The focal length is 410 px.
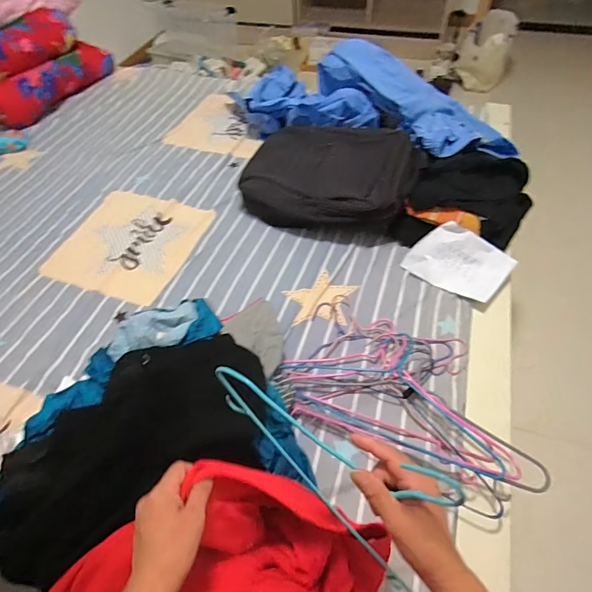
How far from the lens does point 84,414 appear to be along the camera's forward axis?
0.591 m

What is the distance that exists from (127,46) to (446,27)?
1808 mm

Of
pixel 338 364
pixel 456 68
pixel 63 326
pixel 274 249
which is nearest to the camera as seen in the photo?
pixel 338 364

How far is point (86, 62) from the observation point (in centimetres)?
152.9

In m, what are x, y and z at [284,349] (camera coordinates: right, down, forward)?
(-0.023, 0.108, 0.834)

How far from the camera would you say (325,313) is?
34.63 inches

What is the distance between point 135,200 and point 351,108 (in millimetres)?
675

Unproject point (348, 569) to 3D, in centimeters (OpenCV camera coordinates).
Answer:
(6.7, 35.4, 53.2)

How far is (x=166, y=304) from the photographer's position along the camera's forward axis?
924 millimetres

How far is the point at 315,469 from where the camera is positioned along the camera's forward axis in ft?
2.207

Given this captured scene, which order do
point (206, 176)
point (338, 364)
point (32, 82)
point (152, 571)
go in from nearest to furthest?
point (152, 571) < point (338, 364) < point (206, 176) < point (32, 82)

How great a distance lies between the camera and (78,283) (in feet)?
3.146

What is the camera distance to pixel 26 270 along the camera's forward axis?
3.335ft

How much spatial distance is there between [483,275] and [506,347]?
171 mm

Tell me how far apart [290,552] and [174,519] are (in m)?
0.187

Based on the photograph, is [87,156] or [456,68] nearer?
[87,156]

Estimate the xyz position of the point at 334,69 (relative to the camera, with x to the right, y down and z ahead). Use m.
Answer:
(0.118, -0.693, 1.259)

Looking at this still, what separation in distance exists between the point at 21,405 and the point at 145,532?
54.7 cm

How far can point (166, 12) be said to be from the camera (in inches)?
89.82

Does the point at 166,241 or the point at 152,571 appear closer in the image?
the point at 152,571

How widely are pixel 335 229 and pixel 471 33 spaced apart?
194.0cm

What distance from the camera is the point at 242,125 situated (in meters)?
1.367

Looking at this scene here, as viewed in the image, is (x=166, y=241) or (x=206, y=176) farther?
(x=206, y=176)
